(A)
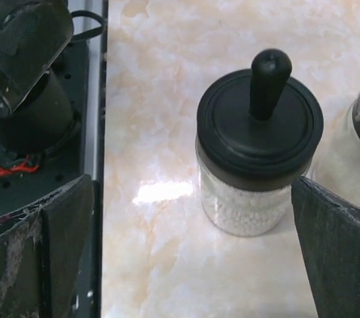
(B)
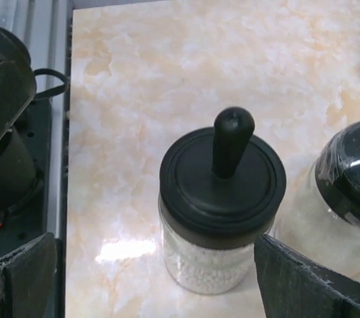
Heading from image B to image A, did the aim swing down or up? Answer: down
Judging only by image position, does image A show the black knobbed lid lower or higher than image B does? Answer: higher
